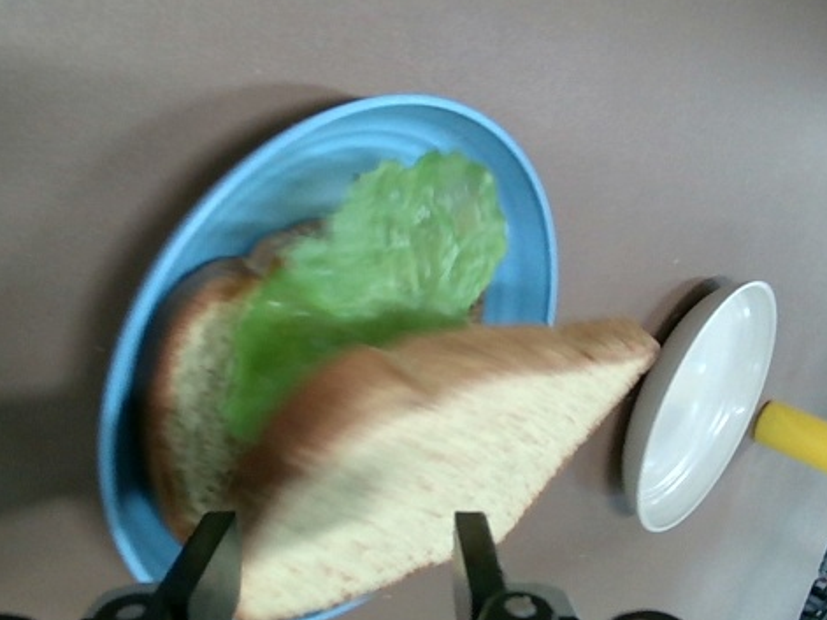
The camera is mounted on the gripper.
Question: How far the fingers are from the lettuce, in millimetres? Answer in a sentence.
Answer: That's about 88 mm.

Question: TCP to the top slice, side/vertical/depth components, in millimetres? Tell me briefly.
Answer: Should be 18 mm right, 15 mm up and 19 mm forward.

